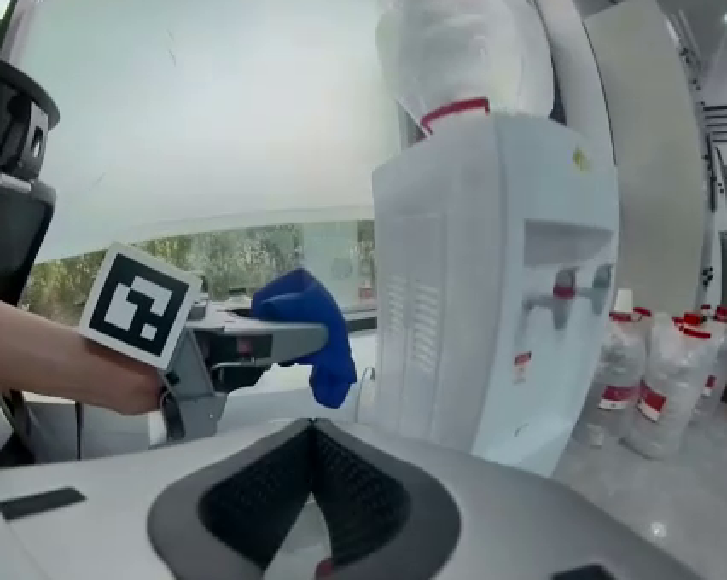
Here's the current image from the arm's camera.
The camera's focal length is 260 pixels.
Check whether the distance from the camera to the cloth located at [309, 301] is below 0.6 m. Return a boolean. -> true
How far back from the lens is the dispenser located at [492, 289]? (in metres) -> From the viewpoint of this photo, the dispenser located at [492, 289] is 0.233 m away.
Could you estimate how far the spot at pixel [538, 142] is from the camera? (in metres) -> Along the camera's viewing axis, the spot at pixel [538, 142] is 0.207 m out.
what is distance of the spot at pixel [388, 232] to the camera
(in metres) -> The spot at pixel [388, 232] sits 0.409 m from the camera.
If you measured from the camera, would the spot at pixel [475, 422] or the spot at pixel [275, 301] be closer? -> From the camera's viewpoint, the closer of the spot at pixel [475, 422] and the spot at pixel [275, 301] is the spot at pixel [275, 301].
